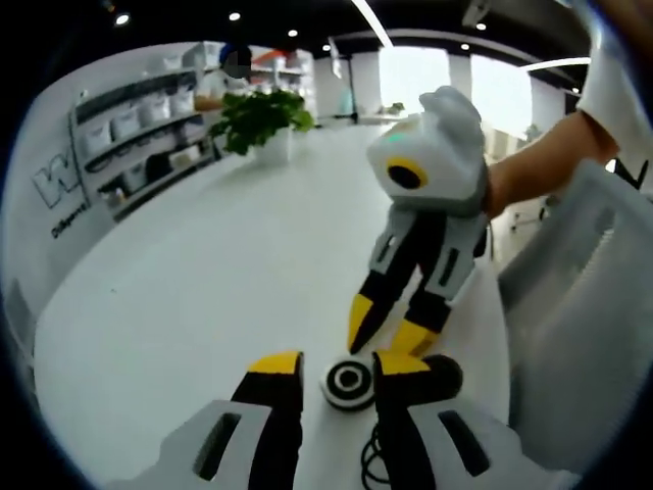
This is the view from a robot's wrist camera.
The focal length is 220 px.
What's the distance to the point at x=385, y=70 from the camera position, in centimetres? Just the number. 342.4
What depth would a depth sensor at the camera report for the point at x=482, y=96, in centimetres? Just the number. 292.5
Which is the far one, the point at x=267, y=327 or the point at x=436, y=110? point at x=267, y=327
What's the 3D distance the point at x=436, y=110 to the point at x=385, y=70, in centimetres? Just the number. 519.8
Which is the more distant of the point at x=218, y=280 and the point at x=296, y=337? point at x=218, y=280
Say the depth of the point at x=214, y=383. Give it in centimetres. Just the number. 14.6
